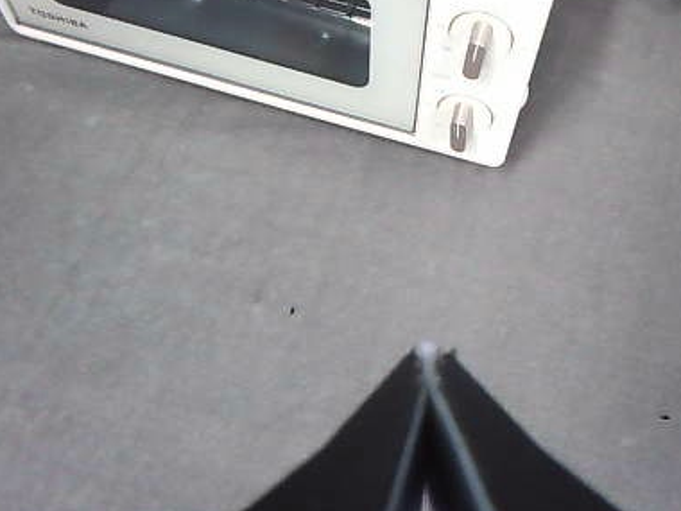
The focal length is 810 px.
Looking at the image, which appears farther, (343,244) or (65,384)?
(343,244)

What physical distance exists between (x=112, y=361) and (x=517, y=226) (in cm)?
28.1

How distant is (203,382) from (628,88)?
39.0 cm

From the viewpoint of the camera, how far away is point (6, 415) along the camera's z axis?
51.2cm

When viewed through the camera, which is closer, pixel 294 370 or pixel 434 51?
pixel 434 51

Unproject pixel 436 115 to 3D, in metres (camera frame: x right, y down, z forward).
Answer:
(0.062, -0.091, 0.518)

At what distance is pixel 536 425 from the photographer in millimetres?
503

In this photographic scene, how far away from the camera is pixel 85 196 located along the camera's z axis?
0.577 meters

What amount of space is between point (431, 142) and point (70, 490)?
1.003 feet

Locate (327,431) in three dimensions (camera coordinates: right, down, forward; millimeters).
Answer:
(-8, 107, 505)

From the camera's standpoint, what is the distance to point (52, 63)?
0.627 m

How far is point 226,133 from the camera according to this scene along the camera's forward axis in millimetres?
599

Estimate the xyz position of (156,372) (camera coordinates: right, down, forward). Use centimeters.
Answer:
(-11.2, 7.2, 52.2)

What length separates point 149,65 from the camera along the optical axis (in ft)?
1.938

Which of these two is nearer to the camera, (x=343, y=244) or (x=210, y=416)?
(x=210, y=416)

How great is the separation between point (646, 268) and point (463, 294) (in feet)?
0.435

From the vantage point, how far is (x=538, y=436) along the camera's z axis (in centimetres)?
50.0

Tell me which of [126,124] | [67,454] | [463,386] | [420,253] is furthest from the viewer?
[126,124]

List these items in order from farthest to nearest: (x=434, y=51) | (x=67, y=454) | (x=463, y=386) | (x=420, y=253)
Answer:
(x=420, y=253)
(x=67, y=454)
(x=434, y=51)
(x=463, y=386)

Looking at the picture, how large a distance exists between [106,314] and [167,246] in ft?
0.190

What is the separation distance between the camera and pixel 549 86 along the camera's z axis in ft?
2.032

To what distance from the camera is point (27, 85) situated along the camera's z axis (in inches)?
24.33

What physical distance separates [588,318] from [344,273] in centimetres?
16.8
